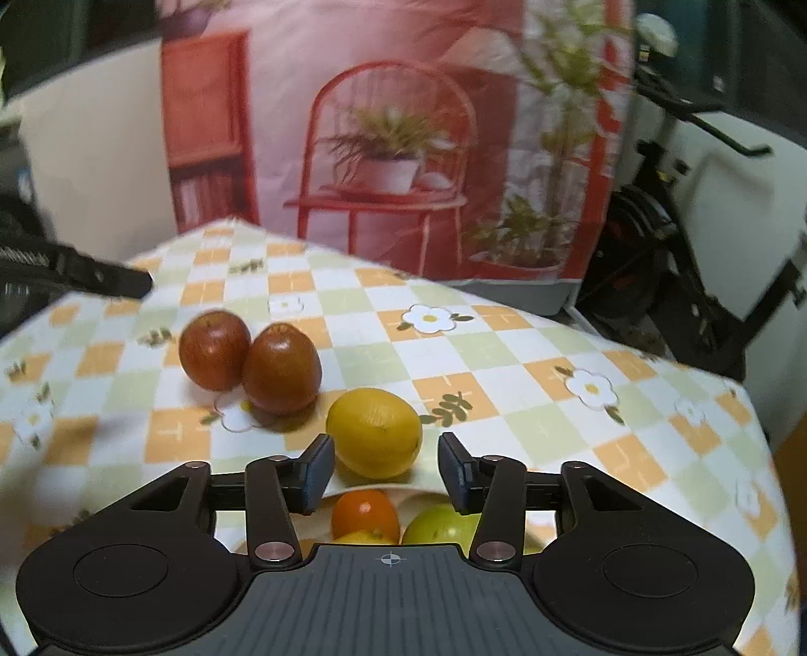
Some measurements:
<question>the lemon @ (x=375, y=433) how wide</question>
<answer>It measures about 6.0 centimetres.</answer>
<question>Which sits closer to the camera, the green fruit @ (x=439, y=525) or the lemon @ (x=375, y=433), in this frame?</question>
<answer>The green fruit is nearer the lens.</answer>
